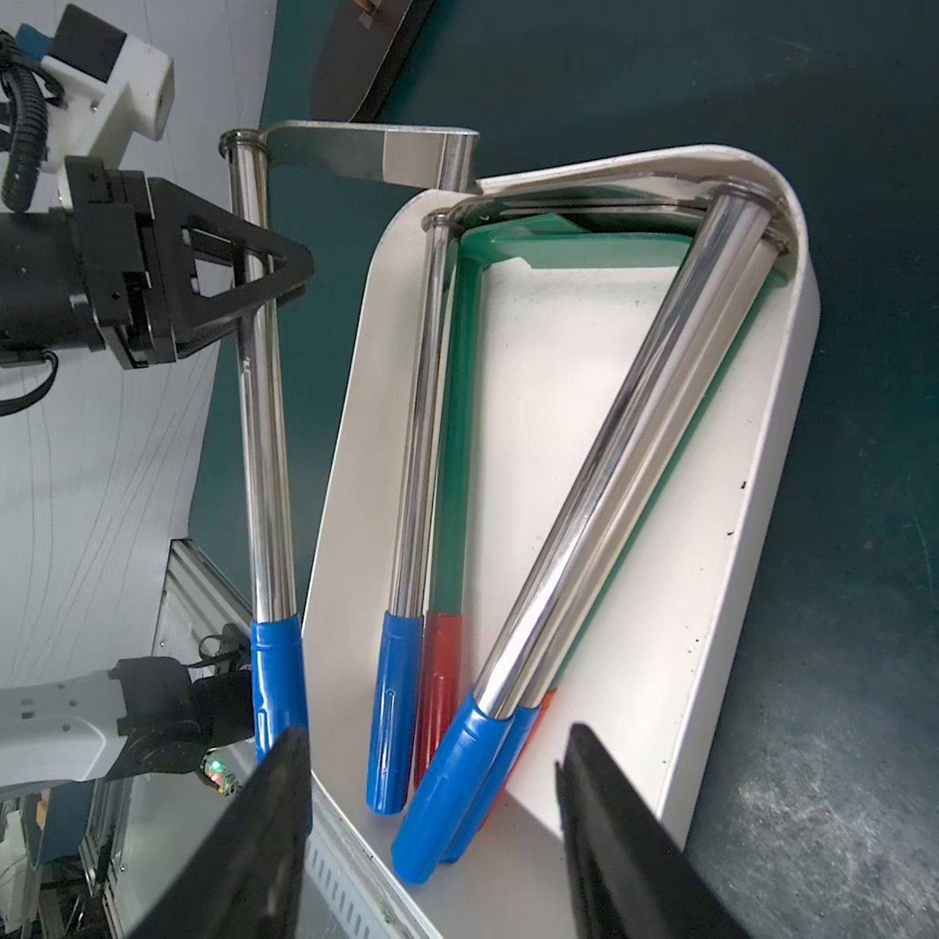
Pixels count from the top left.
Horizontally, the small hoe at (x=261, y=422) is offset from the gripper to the left.
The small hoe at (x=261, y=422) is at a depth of 0.263 meters.
